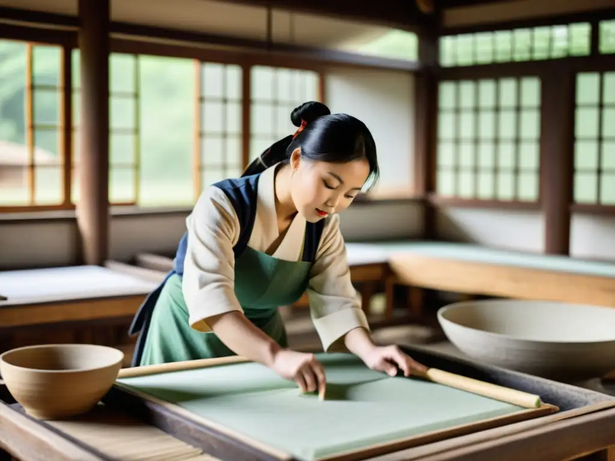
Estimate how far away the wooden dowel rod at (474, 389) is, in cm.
170.9
